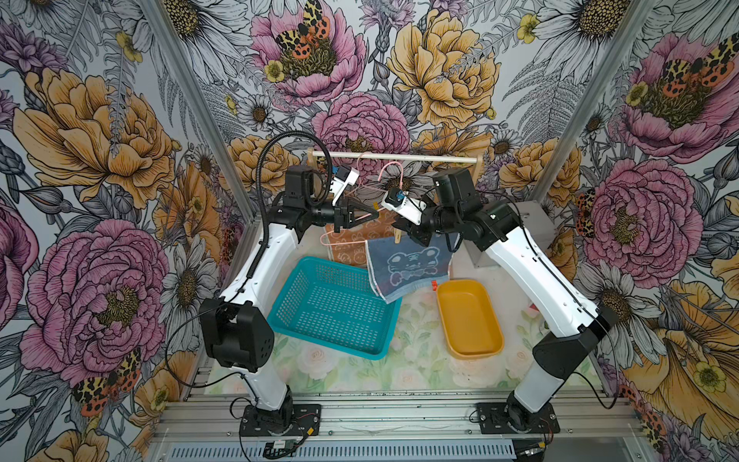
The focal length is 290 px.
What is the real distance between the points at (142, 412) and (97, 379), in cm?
17.3
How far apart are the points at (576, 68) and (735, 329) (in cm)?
73.8
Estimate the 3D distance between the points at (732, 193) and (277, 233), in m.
0.874
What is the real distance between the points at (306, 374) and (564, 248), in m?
0.968
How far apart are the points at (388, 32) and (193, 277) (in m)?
0.902
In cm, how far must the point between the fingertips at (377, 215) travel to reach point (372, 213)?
1.5
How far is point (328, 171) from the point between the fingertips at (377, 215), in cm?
15.1
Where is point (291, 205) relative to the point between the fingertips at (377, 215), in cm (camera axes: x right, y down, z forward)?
-18.8, -1.5, -5.8
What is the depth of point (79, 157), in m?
0.552
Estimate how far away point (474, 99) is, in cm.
91.7
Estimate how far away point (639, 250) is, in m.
0.754
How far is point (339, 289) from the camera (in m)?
0.992
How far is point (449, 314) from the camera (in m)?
0.937
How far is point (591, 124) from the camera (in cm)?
91.8
